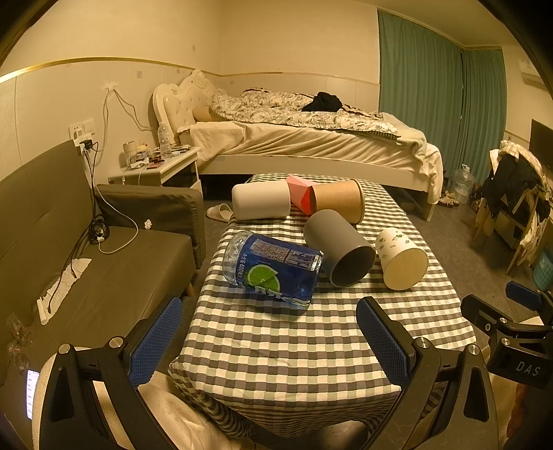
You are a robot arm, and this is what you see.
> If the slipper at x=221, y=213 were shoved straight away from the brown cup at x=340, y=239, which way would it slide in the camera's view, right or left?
Left
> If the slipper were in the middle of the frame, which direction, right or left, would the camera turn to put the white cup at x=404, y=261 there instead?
Right
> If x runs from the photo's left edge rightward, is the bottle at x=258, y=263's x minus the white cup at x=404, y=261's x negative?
Yes
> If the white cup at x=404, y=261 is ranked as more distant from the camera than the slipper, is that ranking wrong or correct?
Wrong
